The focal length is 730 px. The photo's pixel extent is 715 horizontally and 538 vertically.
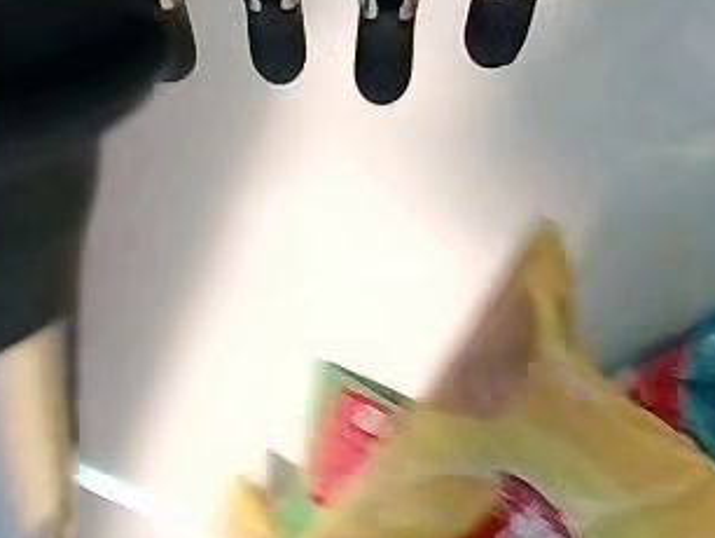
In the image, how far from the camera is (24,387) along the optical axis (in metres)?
0.078

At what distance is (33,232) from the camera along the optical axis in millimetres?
67

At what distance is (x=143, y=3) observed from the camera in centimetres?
6.4

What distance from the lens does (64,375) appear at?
8.5cm

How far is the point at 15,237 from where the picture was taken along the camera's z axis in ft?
0.216

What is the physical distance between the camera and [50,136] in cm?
6.0
